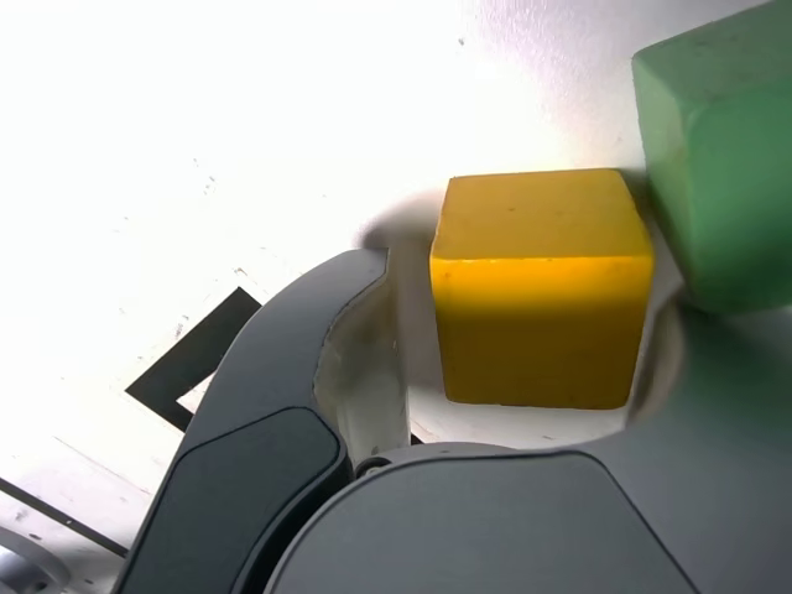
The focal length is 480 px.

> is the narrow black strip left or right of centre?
left
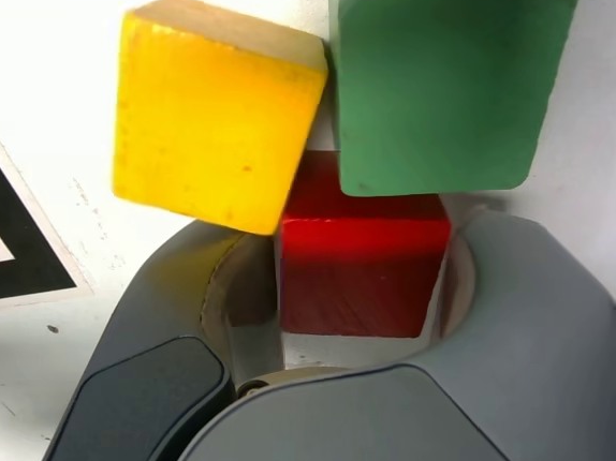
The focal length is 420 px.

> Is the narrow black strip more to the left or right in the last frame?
left
